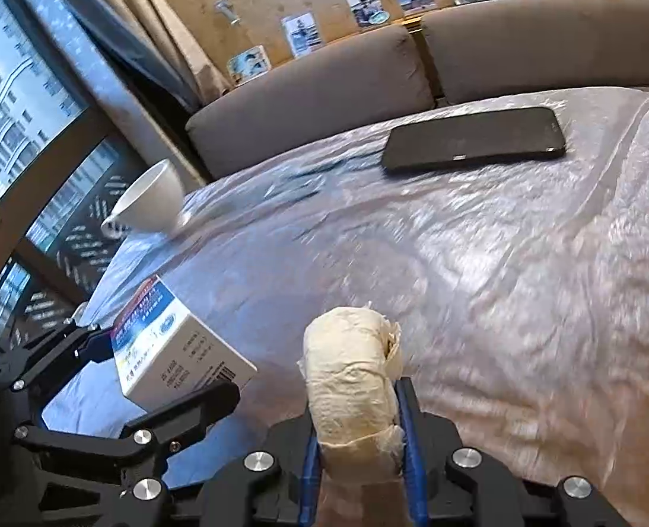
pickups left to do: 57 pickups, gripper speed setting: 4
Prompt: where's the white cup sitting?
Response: it's on the covered table, next to the window.

Prompt: hey which is further back, the surface at 199,360 or the surface at 280,96
Response: The surface at 280,96.

Prompt: Guess how far the surface at 225,67 is from the lens. No need to be exact.
Response: 135 centimeters.

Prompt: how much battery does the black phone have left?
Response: can't tell from the photo

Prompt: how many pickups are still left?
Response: 57 pickups

Prompt: Depth reading at the surface at 505,208? No need to be exact.
Response: 21 centimeters.

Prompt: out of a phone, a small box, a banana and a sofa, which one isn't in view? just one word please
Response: banana

Prompt: Which is the closer of the two, the crumpled cream paper wad near 353,380 or the grey sofa near 439,60?
Response: The crumpled cream paper wad.

